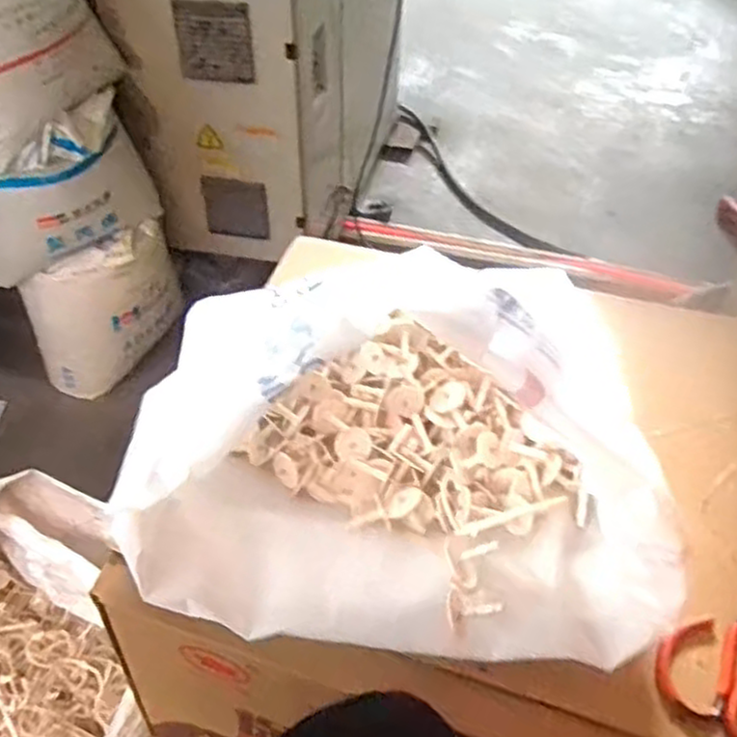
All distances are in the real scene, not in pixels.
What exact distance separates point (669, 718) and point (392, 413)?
0.348 m

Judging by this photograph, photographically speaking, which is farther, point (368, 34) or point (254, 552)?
point (368, 34)

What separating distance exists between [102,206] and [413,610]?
1.126 meters

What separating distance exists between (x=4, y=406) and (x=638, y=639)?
1574 mm

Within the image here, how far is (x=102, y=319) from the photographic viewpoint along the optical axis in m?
1.674

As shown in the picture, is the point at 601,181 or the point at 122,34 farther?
the point at 601,181

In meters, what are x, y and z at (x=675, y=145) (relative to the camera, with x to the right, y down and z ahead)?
(0.926, -0.677, 2.486)

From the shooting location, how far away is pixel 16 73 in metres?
1.123

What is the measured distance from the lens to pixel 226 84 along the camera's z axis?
1.393 metres

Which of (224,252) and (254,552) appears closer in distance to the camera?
(254,552)

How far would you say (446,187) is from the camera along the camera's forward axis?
229.7 centimetres

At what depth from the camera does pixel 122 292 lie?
1.617 meters

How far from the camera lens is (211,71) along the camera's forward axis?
1.351 m

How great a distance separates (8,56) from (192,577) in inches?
34.62

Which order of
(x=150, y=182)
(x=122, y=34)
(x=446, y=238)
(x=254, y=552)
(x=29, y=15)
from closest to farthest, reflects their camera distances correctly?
1. (x=254, y=552)
2. (x=29, y=15)
3. (x=122, y=34)
4. (x=150, y=182)
5. (x=446, y=238)

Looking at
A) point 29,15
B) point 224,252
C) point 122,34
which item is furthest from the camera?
point 224,252

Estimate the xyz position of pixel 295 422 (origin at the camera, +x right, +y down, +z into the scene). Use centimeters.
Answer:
(-7.4, 5.4, 75.7)

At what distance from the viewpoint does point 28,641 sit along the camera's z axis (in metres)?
1.103

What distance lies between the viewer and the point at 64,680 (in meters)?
1.105

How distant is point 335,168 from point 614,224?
3.365 ft

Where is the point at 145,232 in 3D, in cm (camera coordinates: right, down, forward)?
(-46.0, -27.7, 153.1)

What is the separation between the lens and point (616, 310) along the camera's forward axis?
0.882 meters

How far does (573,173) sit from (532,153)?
0.420 feet
